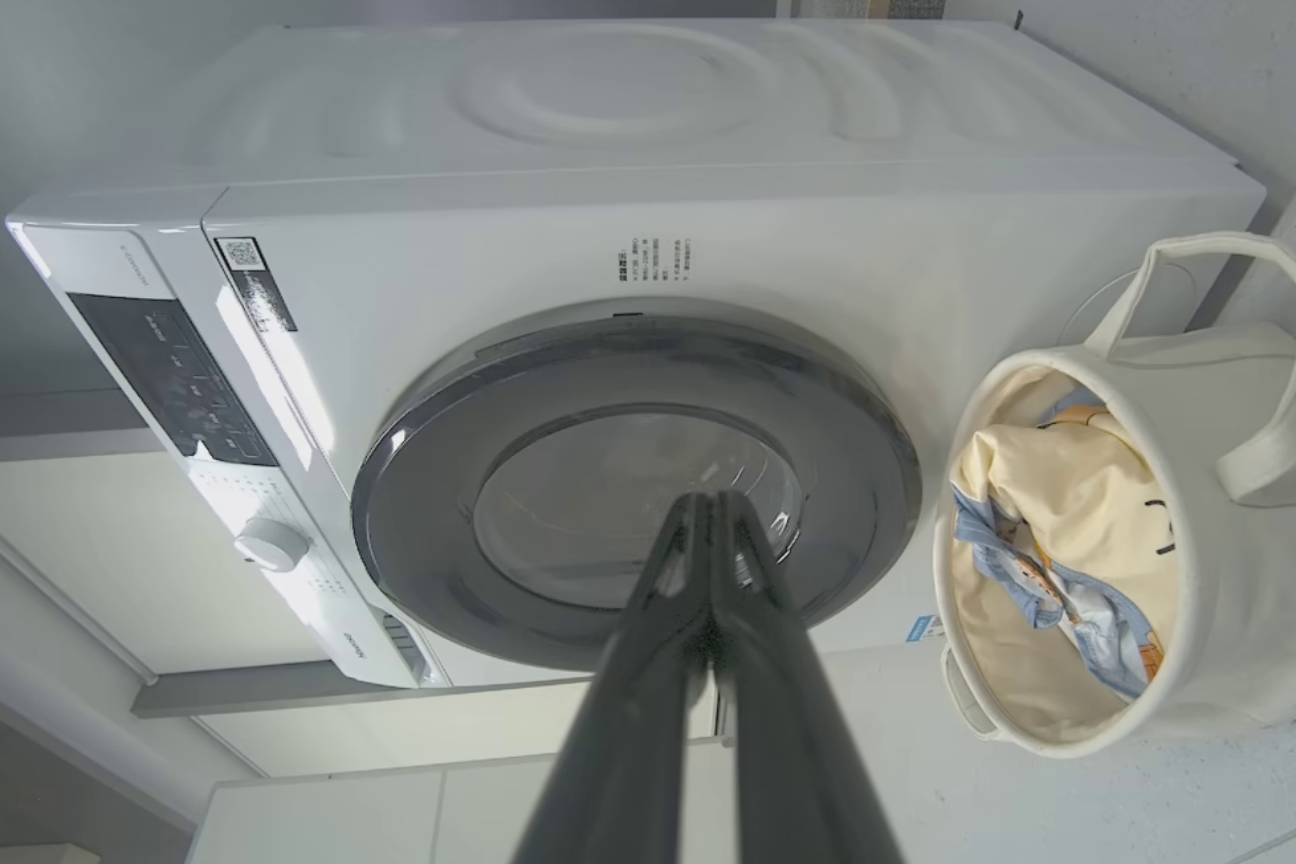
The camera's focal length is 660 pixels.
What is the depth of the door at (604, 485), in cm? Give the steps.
Physical size ≈ 44.8 cm
Endpoints: (354, 538), (901, 423)
Apparent size = √((901 - 354)² + (538 - 423)²) = 559 px
Distance from the camera = focal length × physical size / apparent size = 660 × 44.8 / 559 = 52.9 cm
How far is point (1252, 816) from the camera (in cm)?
53.7
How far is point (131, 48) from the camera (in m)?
1.135
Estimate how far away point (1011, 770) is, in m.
0.874
